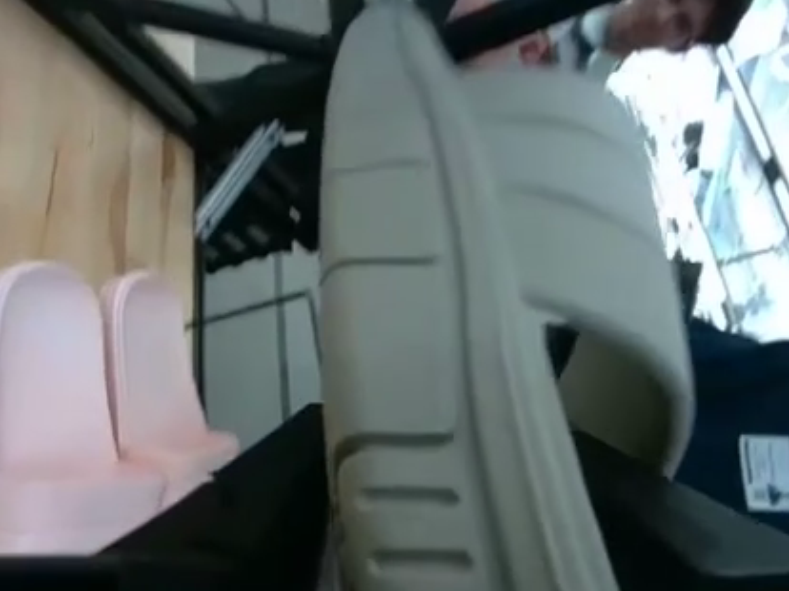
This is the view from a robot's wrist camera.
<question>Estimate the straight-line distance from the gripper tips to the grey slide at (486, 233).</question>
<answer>It measures 4.7 cm.</answer>
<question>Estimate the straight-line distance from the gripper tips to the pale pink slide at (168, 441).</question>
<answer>It measures 34.8 cm.</answer>
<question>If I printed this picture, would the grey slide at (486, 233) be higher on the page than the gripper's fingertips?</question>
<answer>Yes.</answer>
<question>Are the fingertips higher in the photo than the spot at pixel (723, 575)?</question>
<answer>Yes.</answer>
